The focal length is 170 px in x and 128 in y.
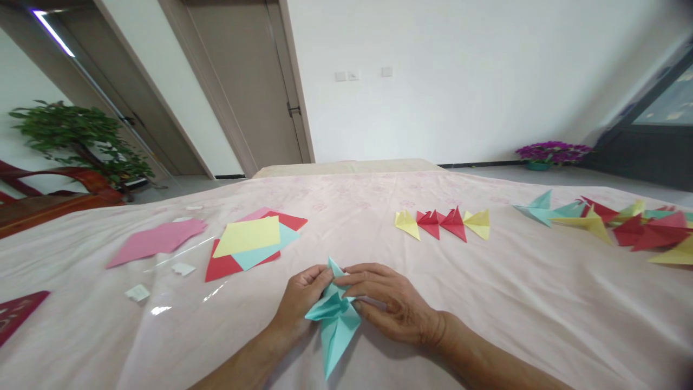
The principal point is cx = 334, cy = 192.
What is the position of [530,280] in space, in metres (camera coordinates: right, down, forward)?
(0.353, 0.210, 0.304)

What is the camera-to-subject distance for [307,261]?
36.9cm

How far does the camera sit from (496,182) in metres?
0.702

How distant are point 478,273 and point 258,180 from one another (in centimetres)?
89.2

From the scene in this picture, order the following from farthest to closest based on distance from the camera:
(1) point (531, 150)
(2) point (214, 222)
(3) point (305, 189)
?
1. (1) point (531, 150)
2. (3) point (305, 189)
3. (2) point (214, 222)

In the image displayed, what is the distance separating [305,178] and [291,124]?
1428 mm

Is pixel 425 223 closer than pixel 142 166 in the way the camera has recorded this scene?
Yes

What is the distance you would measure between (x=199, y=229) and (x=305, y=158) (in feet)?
5.870

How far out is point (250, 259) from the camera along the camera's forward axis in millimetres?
384

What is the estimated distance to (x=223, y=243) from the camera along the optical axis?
0.435 meters

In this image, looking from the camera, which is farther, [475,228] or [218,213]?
[218,213]

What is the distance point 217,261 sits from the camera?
1.267 ft

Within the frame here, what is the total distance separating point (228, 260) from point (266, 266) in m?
0.095

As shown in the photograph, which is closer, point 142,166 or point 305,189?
point 305,189

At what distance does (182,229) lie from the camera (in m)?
0.500

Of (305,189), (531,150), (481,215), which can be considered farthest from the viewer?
(531,150)

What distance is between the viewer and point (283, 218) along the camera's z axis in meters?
0.527

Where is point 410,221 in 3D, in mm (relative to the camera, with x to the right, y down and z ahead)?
(207, 107, 467)

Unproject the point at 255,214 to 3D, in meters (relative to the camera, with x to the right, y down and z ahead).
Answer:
(-0.262, 0.096, 0.557)

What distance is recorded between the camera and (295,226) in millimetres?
487

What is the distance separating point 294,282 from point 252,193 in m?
0.555

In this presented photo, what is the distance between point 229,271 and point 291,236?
15.6cm

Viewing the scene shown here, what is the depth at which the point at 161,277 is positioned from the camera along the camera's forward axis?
0.346m
